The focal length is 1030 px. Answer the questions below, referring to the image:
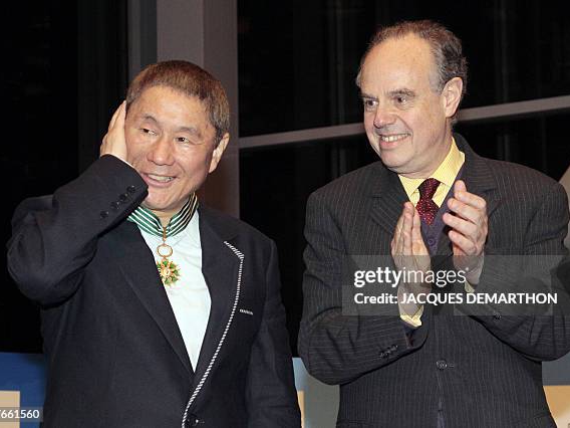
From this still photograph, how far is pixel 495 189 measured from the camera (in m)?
2.75

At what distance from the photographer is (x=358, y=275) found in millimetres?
2685

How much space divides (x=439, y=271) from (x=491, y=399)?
1.15 feet

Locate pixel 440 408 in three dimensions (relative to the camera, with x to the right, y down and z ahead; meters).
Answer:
(0.39, 0.49, 2.59)

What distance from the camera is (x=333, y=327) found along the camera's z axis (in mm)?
2636

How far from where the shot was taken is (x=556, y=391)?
3.51 m

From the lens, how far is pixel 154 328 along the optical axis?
101 inches

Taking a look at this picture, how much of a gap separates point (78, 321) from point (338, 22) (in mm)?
4236

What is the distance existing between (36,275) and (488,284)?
42.8 inches

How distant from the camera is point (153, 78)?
9.20 ft

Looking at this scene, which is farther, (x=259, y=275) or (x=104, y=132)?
(x=104, y=132)

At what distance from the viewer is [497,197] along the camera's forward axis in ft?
8.98

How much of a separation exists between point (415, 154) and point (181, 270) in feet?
2.31

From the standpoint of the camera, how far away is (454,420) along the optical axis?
2.57 m

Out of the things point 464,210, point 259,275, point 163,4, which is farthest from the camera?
point 163,4

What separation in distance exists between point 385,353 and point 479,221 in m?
0.40

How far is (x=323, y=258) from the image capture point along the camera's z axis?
2.79 m

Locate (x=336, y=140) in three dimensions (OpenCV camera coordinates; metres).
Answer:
(0.31, -0.44, 6.18)

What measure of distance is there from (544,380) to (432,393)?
1086mm

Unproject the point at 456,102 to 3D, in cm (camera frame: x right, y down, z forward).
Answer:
(48, -31, 288)

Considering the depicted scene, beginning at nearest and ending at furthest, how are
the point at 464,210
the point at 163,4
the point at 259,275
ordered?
1. the point at 464,210
2. the point at 259,275
3. the point at 163,4

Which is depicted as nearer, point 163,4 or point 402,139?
point 402,139

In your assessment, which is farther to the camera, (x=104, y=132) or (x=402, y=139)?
(x=104, y=132)
